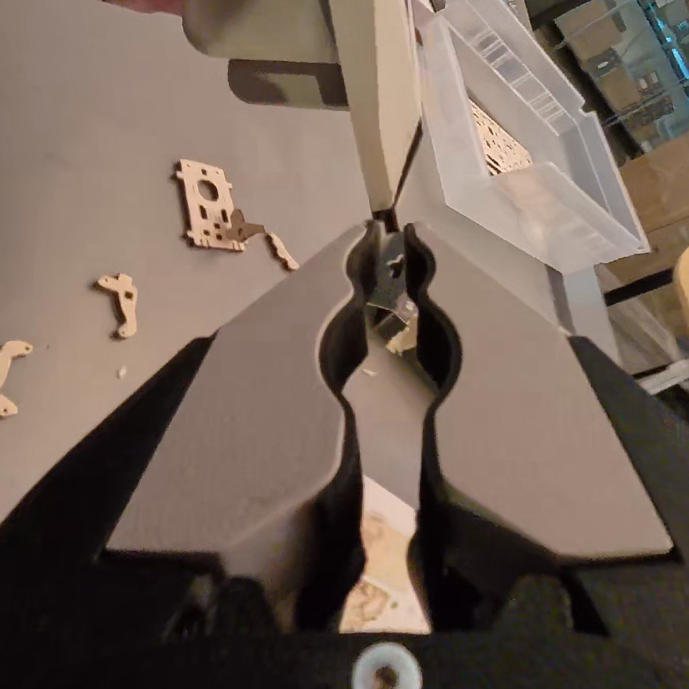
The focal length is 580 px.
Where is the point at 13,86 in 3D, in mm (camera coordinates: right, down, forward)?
(-136, -111, 244)

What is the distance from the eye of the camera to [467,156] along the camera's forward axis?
0.49 meters

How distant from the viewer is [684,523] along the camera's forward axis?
0.217 ft

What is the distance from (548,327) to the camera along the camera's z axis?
0.10 metres

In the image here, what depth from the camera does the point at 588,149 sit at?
69.7 cm

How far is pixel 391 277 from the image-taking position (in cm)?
13.4

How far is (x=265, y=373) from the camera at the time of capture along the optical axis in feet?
0.29

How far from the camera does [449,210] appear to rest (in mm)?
518

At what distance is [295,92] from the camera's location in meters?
0.17

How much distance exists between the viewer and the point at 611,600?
0.199ft
